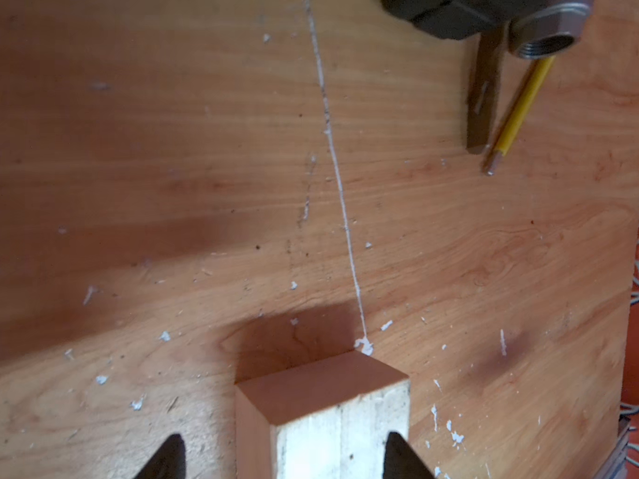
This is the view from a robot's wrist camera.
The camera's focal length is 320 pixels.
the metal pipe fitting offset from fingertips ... 0.176 m to the right, 0.127 m up and 0.195 m forward
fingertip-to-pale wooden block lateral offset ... 0.014 m to the right
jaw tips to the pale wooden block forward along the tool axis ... 0.031 m
